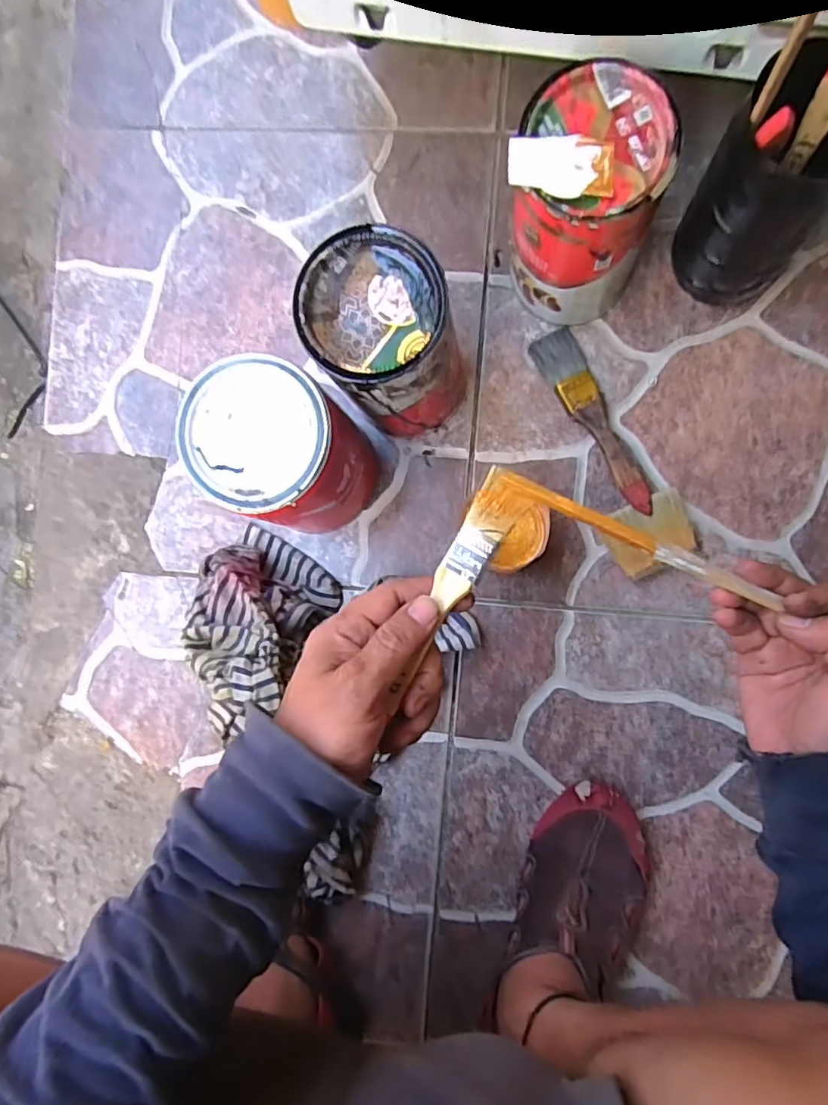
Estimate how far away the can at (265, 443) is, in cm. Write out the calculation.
Edge pixels: (176, 450), (374, 450)
Actual size across the view ≈ 15.4 cm
Size in pixels = 374 - 176 = 198 px
Focal length ≈ 570 px
Distance = focal length * actual size / size in pixels = 570 * 15.4 / 198 = 44.3 cm
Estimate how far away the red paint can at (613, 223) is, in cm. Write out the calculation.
Edge pixels: (637, 65), (530, 309)
Actual size across the view ≈ 19.4 cm
Size in pixels = sqrt((637 - 530)^2 + (309 - 65)^2) = 266 px
Distance = focal length * actual size / size in pixels = 570 * 19.4 / 266 = 41.6 cm
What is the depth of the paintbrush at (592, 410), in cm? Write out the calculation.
Edge pixels: (544, 334), (651, 515)
Actual size across the view ≈ 17.3 cm
Size in pixels = sqrt((651 - 544)^2 + (515 - 334)^2) = 210 px
Distance = focal length * actual size / size in pixels = 570 * 17.3 / 210 = 47.0 cm
